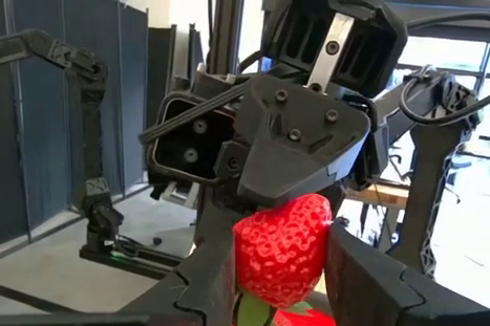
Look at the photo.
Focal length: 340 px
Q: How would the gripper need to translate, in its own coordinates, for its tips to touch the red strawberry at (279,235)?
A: Left by 3 mm / up by 8 mm / back by 8 mm.
